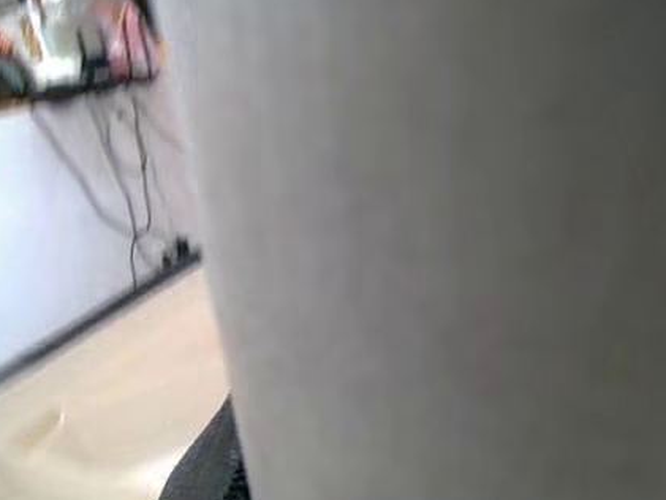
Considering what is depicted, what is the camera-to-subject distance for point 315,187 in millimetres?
47

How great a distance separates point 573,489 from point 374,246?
0.085 ft

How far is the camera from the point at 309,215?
0.048 metres

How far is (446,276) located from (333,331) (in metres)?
0.011

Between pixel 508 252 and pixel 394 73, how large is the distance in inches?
0.57

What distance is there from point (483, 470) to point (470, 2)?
35 millimetres

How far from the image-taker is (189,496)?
0.069 meters

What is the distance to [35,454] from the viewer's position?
14.68 inches

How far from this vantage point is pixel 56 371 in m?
0.455

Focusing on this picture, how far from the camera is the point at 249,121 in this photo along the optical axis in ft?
0.158

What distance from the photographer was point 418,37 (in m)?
0.041

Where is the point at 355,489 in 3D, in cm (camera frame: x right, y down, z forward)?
(0.2, 2.1, 5.6)

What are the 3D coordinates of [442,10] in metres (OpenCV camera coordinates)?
(0.007, -0.015, 0.040)

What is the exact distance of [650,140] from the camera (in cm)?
4.0

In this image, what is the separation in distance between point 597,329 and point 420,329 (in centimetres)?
1.3

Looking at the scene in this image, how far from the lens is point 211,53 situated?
0.049m

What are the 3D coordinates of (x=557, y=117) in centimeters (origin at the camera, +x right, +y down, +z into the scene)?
(1.5, -0.9, 4.0)

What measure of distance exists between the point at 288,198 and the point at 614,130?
0.024 meters
